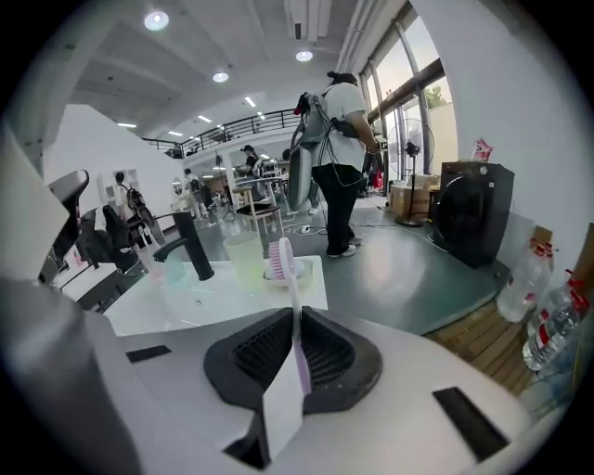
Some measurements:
| pixel column 373, row 206 observed depth | 278.1 cm |
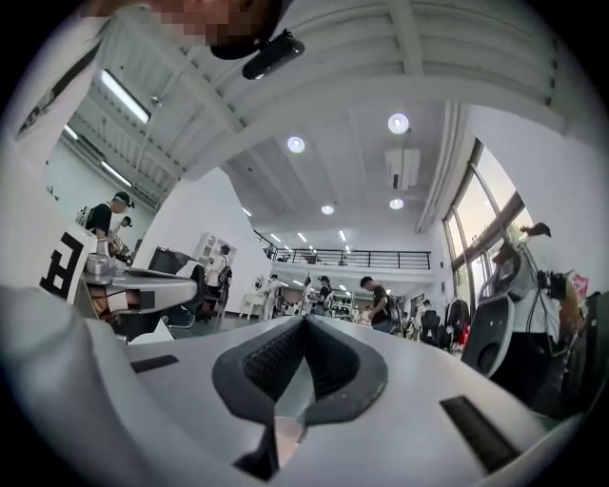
| pixel column 363, row 192 observed depth | 606.6 cm |
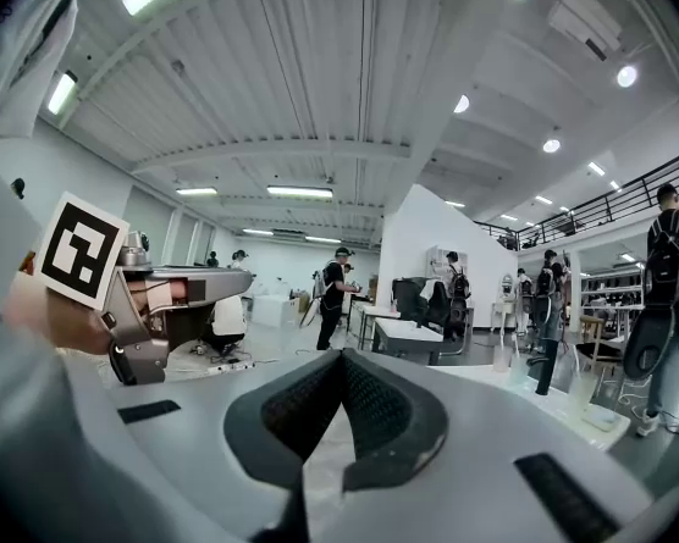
| pixel column 489, row 244 observed depth | 400.6 cm |
